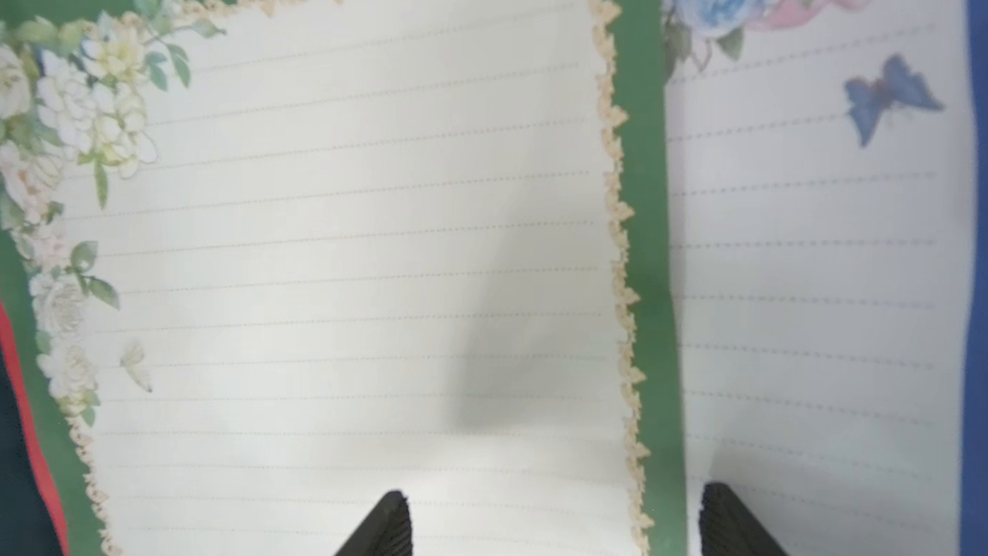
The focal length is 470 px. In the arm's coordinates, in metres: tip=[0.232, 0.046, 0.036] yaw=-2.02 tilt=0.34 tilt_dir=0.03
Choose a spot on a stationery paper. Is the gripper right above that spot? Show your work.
Stationery paper: at (319, 188)
Going straight down, the gripper lands at: (560, 483)
Error right in the image ≈ -0.052 m
Error up in the image ≈ 0.060 m
Image right, in the arm's axes = (cos(yaw), sin(yaw)) = (cos(-2.02), sin(-2.02)) = (-0.434, -0.901)
Image up, in the arm's axes = (-sin(yaw), cos(yaw)) = (0.901, -0.434)
Move = error right * image right + error up * image up = -0.052 * (-0.434, -0.901) + 0.060 * (0.901, -0.434) = (0.077, 0.021) m
New position = tip + move = (0.232, 0.046) + (0.077, 0.021) = (0.309, 0.067) m
Length of the move = sqrt(0.077^2 + 0.021^2) = 0.080 m
Lined up (within 0.02 m)? 0.080 >= 0.02, so no
